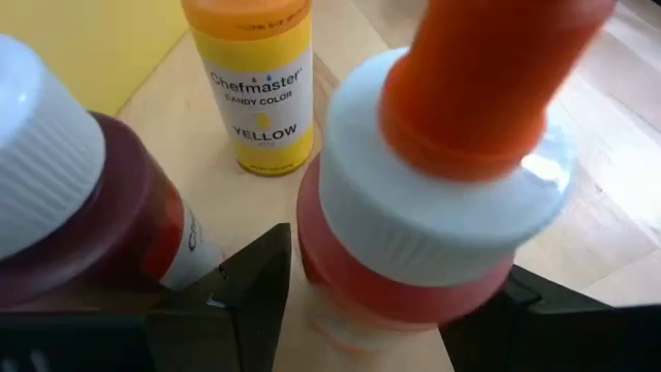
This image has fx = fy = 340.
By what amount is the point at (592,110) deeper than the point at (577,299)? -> 4.2 in.
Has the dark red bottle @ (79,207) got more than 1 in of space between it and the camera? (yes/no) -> Yes.
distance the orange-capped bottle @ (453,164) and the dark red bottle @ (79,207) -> 2.0 in.
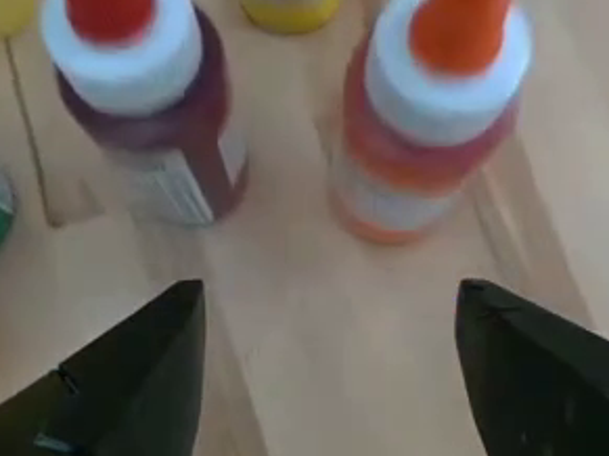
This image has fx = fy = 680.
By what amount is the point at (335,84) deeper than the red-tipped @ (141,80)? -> 3.9 in.
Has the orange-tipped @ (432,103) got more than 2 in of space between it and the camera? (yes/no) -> Yes.
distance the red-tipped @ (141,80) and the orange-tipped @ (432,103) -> 2.0 in.
